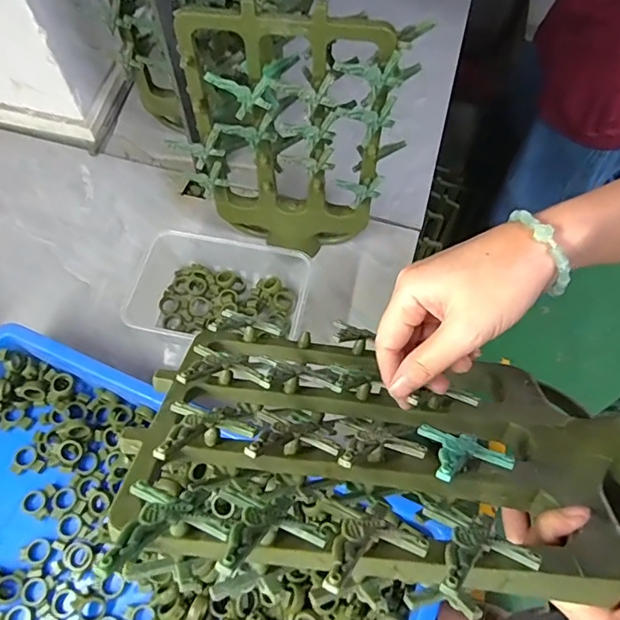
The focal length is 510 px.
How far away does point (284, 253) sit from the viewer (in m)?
0.67

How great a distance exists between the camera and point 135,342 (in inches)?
26.65

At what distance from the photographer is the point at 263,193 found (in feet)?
2.15

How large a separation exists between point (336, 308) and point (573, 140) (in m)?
0.61

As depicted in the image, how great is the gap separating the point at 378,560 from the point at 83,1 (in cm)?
85.2

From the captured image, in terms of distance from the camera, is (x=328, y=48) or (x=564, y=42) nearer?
(x=328, y=48)

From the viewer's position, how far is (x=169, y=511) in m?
0.24

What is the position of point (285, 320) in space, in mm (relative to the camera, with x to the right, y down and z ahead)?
(-32, 14, 687)

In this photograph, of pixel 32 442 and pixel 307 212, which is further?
pixel 307 212

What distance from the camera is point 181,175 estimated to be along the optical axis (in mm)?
818

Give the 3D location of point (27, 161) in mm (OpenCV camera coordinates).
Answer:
(-443, -232, 821)

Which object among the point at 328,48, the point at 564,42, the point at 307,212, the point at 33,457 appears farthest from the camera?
the point at 564,42

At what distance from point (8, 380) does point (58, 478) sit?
0.424 feet

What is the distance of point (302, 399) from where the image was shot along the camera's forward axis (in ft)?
1.20

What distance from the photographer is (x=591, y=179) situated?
1.05 m

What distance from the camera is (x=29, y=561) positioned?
1.760 ft

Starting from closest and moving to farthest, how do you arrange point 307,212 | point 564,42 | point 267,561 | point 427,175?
point 267,561 → point 307,212 → point 427,175 → point 564,42

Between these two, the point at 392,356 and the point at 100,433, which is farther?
the point at 100,433

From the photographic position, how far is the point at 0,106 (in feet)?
2.81

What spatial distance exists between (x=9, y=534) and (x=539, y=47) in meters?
1.20

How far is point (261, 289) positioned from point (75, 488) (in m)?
0.33

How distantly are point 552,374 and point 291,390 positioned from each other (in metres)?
1.44

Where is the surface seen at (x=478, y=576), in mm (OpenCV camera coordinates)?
(88, 138, 256)
